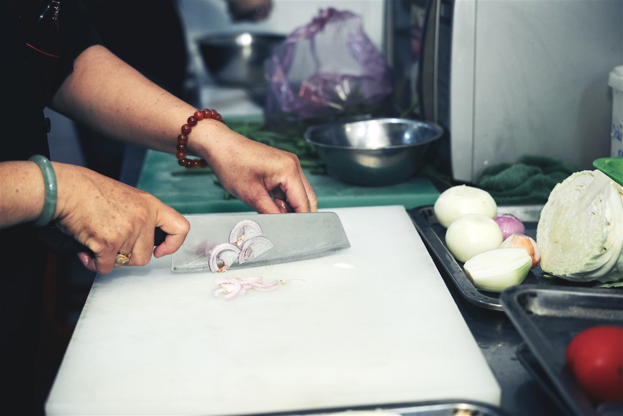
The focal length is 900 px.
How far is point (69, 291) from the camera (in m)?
1.37
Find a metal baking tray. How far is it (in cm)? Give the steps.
Location: (457, 267)
Endpoints: (415, 227), (594, 283)
Size in pixels = √((594 - 415)² + (283 - 227)²) = 188 px
Actual size ≈ 23.1 cm
Distance = focal length × actual size / size in pixels = 900 × 23.1 / 188 = 110.6 cm
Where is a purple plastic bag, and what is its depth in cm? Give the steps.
Location: (325, 69)
Endpoints: (268, 91), (377, 50)
Size in pixels = √((377 - 268)² + (91 - 50)²) = 116 px
Actual size ≈ 21.7 cm
Distance = focal length × actual size / size in pixels = 900 × 21.7 / 116 = 168.4 cm
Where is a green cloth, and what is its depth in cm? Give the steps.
Location: (525, 178)
Endpoints: (479, 186), (579, 169)
Size in pixels = √((579 - 479)² + (186 - 169)²) = 101 px
Actual size ≈ 14.4 cm
Distance = focal length × actual size / size in pixels = 900 × 14.4 / 101 = 128.3 cm
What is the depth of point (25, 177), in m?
0.92
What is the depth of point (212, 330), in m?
0.96
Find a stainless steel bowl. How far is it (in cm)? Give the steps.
Location: (373, 148)
Endpoints: (308, 142), (442, 133)
Size in pixels = √((442 - 308)² + (142 - 133)²) = 134 px
Actual size ≈ 20.1 cm
Distance = focal length × actual size / size in pixels = 900 × 20.1 / 134 = 135.0 cm
